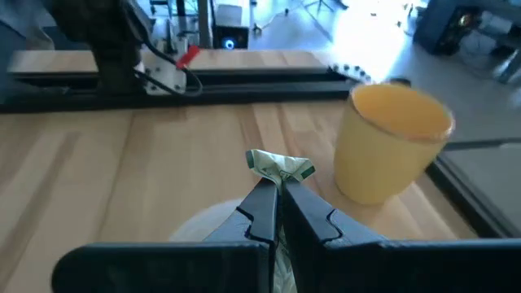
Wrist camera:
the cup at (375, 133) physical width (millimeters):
78
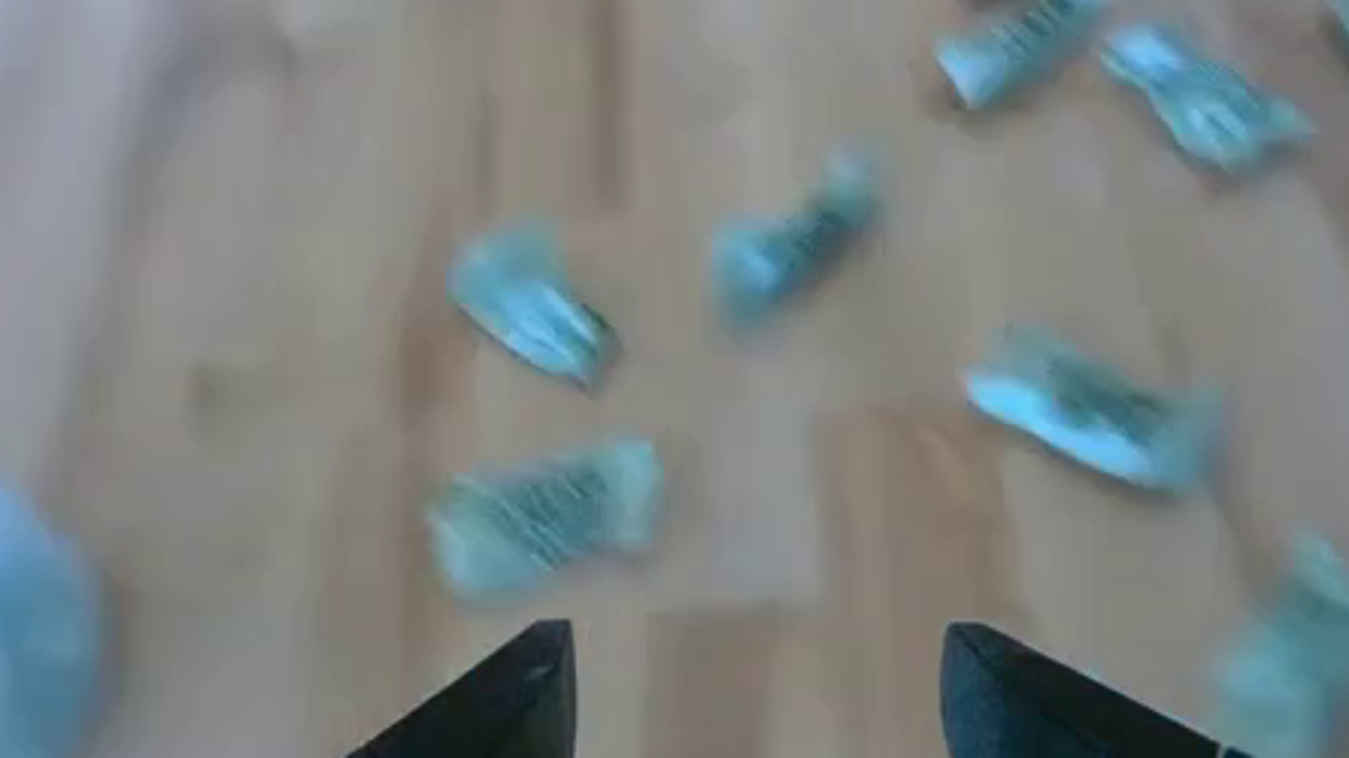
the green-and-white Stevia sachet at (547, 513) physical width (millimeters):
29
